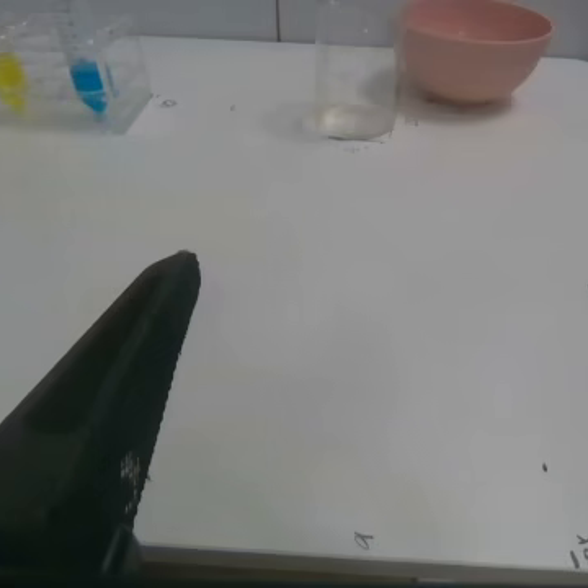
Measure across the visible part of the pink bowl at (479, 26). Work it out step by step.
True size: about 12.4 cm
Edge pixels: (404, 52), (543, 52)
Size in the image = 543 - 404 = 139 px
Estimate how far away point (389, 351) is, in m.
0.29
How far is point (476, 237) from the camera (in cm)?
36.9
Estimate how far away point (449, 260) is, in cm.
35.0
